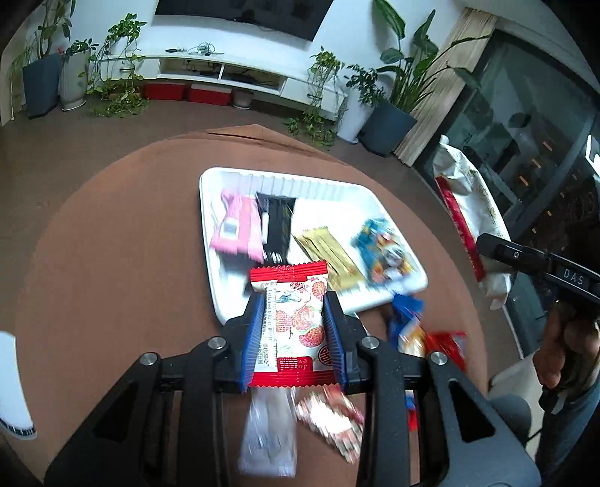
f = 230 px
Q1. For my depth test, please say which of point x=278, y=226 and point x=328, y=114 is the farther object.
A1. point x=328, y=114

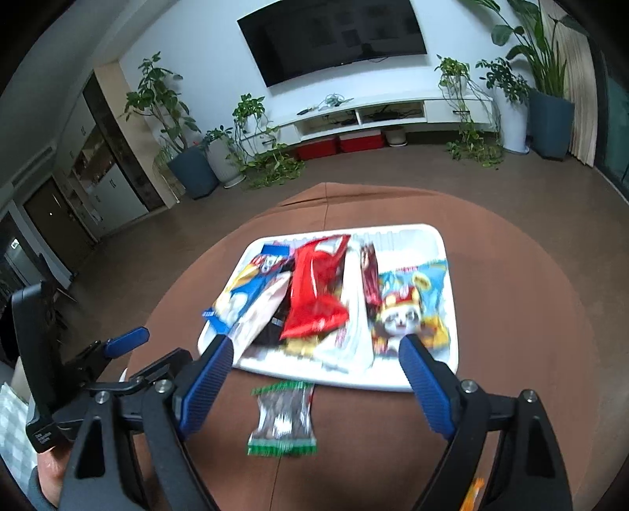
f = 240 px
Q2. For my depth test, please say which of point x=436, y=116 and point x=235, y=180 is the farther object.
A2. point x=235, y=180

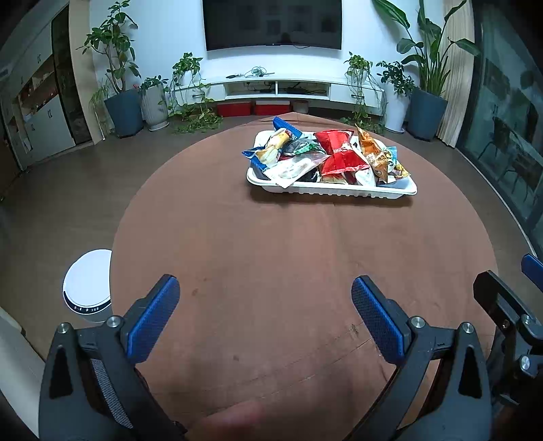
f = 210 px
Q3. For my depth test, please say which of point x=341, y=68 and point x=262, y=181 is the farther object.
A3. point x=341, y=68

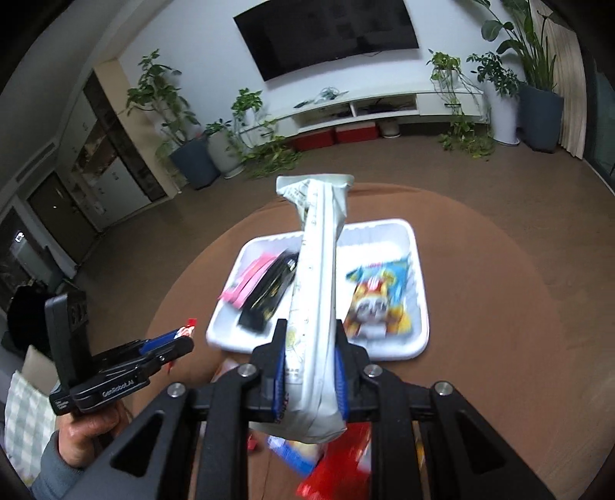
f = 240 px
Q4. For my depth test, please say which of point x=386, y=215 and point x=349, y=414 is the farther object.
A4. point x=386, y=215

